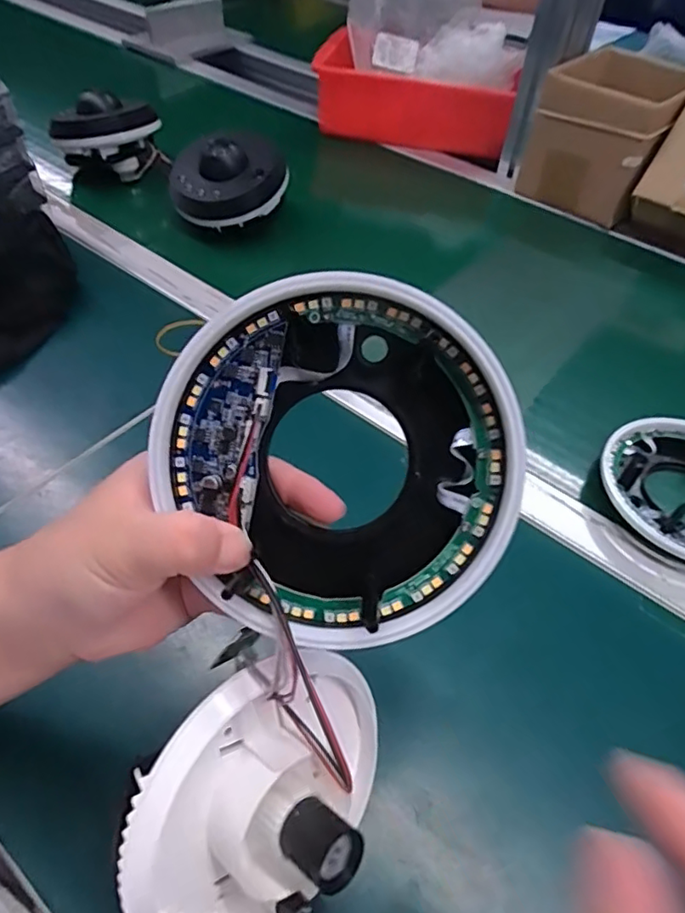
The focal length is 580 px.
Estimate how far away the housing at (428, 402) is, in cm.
21.8
